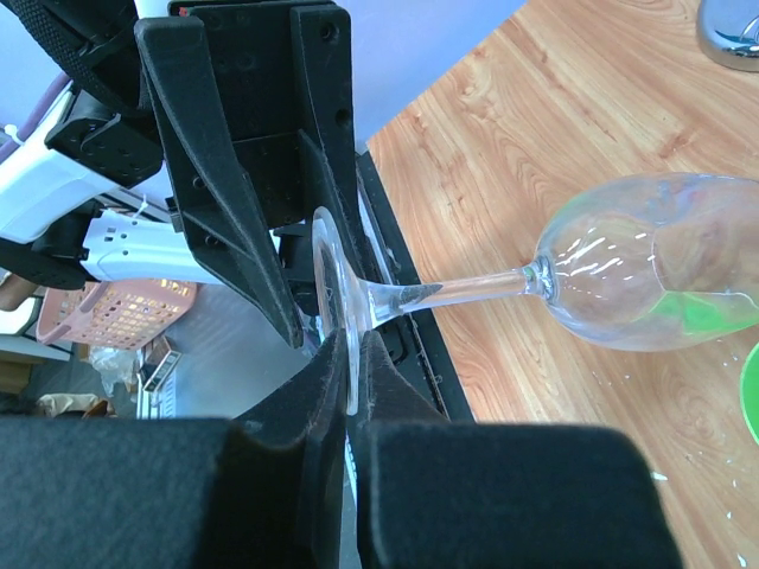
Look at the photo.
With respect to the gripper, is the green cup at x=750, y=376 located on the left or on the right?
=> Right.
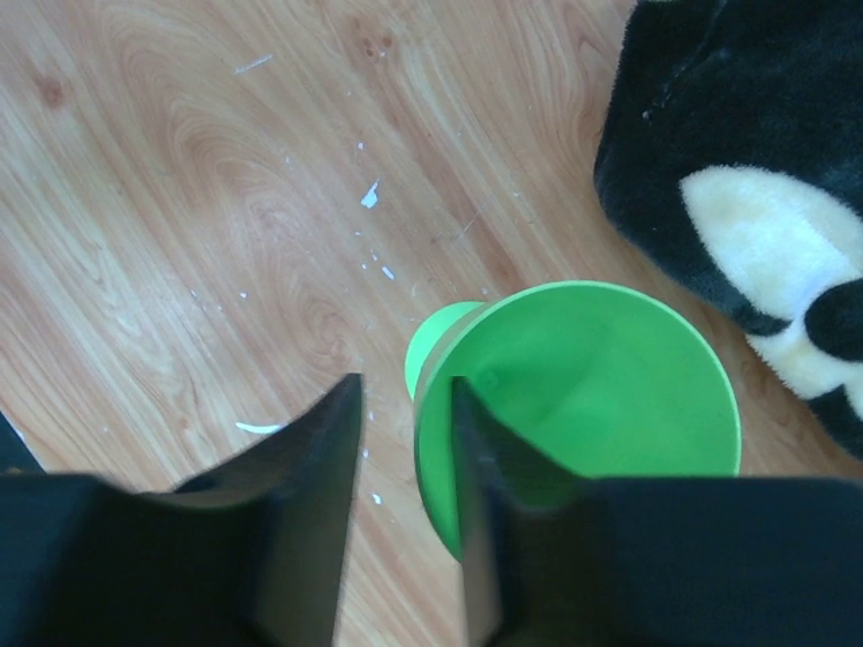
With respect to the gripper, is the green cup at x=591, y=370 located on the left or on the right?
=> Right.
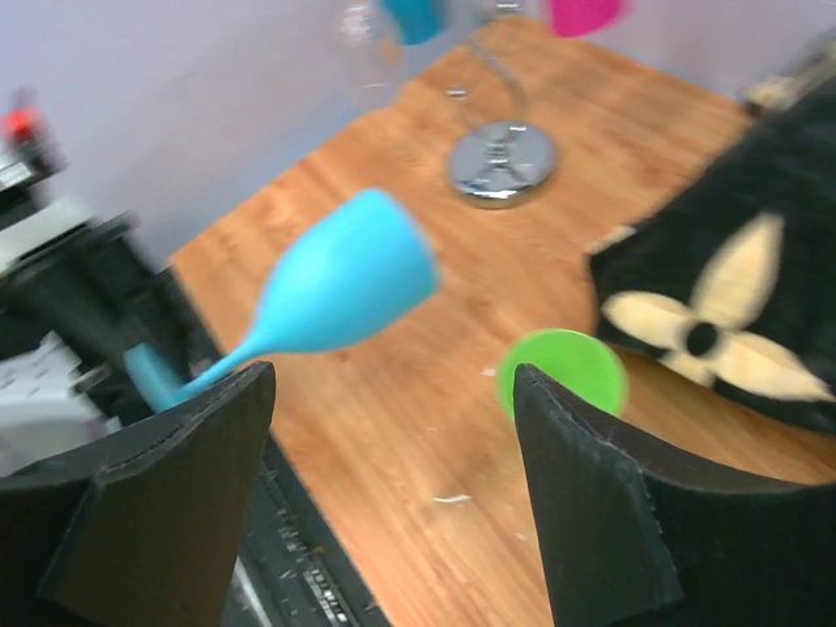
With respect to the gripper, is the green cup at x=572, y=358 located on the left or on the right?
=> Right.
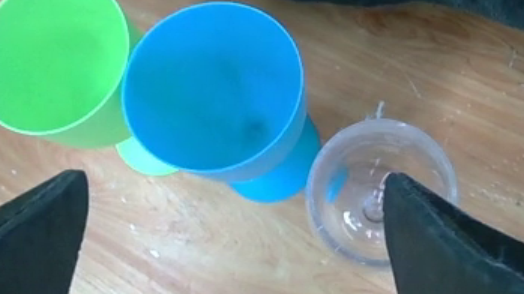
With respect to the gripper, is the blue cup at x=213, y=81 located on the left or on the right?
=> Left.
